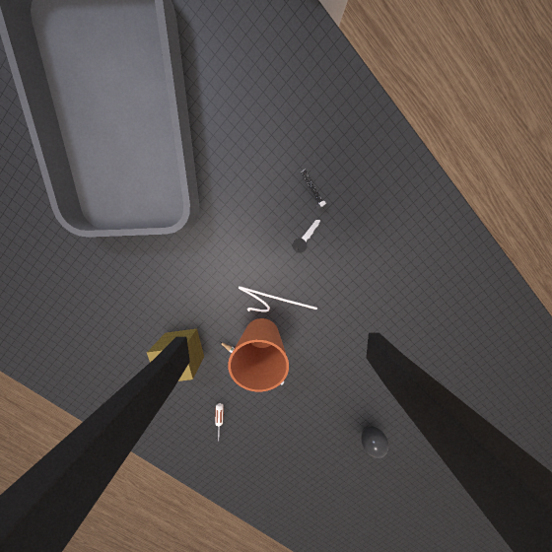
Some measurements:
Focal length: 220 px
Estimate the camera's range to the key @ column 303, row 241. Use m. Looking through the camera, the key @ column 303, row 241 is about 0.296 m away.
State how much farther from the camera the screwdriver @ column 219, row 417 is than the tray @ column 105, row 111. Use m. The depth gap between the tray @ column 105, row 111 and the farther screwdriver @ column 219, row 417 is 0.108 m.
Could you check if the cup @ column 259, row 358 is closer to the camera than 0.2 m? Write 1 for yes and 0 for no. 0
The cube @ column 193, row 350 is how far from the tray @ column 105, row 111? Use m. The Euclidean distance from the tray @ column 105, row 111 to the cube @ column 193, row 350 measures 0.318 m.
